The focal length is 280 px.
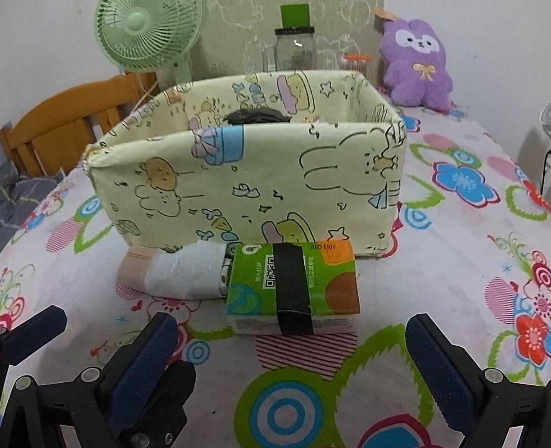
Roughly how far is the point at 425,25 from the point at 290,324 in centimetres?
61.0

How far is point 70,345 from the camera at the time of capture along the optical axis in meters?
0.148

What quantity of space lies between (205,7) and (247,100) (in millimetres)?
272

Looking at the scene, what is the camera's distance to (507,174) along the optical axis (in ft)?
0.822

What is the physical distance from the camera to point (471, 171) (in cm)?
25.7

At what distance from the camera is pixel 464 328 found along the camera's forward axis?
13.1 cm

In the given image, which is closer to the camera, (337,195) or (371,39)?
(337,195)

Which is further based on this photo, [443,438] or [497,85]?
[497,85]

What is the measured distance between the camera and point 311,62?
425 millimetres

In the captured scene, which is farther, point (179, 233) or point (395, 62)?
point (395, 62)

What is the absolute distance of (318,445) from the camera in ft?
0.327

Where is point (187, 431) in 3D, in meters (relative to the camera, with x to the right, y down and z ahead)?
(-0.048, 0.106, 0.109)

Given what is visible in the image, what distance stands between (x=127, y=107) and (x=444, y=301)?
2.713 feet

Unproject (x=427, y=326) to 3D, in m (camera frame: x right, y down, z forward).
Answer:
(0.058, 0.039, 0.089)

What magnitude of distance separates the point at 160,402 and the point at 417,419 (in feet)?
0.392

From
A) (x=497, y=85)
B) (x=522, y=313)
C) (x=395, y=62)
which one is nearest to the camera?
(x=522, y=313)

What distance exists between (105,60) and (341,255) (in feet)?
2.669

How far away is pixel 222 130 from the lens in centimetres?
12.7

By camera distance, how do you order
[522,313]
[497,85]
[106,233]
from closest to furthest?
[522,313] → [106,233] → [497,85]

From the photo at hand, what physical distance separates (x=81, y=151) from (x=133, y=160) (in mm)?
877

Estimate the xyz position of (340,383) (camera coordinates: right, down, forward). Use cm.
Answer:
(3.3, 8.2, 12.3)

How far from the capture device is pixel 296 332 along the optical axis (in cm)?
14.4

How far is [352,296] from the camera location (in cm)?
13.8
